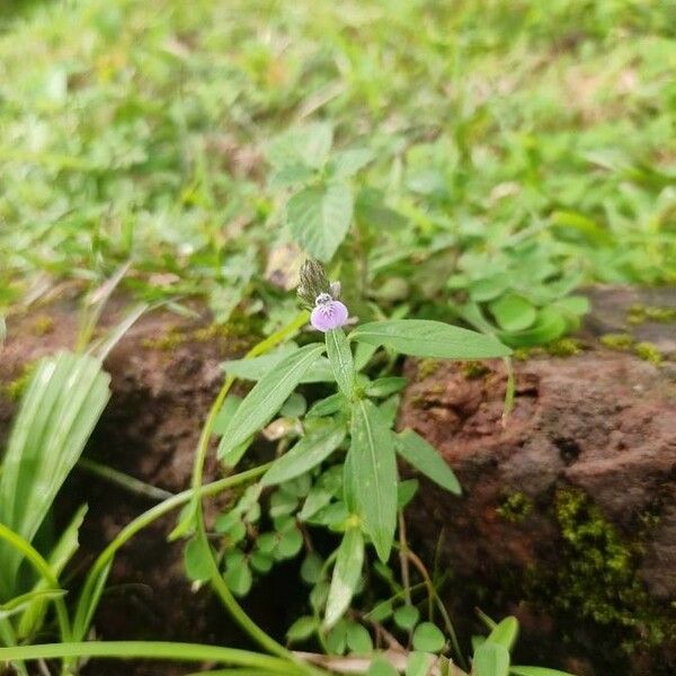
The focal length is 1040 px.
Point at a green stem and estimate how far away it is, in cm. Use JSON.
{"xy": [198, 508], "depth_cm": 24.7}
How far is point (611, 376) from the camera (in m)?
0.252
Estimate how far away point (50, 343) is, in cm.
29.1
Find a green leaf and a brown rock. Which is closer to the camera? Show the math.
Green leaf: at (374, 474), depth: about 21.5 cm
Brown rock: at (557, 488), depth: about 24.1 cm
Depths: 21.5 < 24.1
Answer: green leaf
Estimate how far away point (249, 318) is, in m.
0.299
